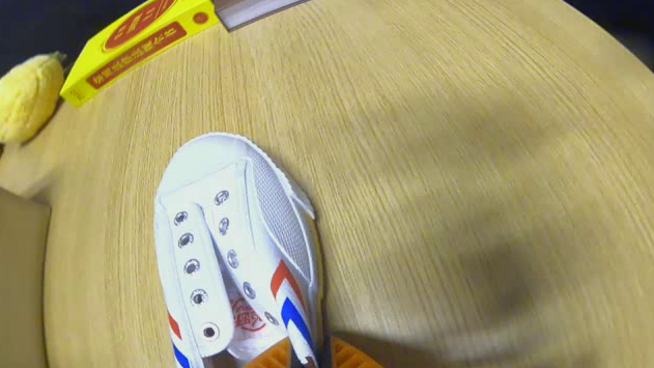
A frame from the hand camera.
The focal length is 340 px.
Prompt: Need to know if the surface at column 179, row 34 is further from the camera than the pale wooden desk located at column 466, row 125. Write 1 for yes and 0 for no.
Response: 1

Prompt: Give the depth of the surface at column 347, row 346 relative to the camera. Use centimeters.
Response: 12.7

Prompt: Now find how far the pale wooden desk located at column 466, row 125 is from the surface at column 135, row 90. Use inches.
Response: 14.1

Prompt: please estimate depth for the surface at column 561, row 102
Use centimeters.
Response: 18.4

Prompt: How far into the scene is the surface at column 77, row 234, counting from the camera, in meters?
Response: 0.260

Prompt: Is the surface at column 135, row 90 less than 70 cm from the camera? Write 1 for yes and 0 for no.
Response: 1

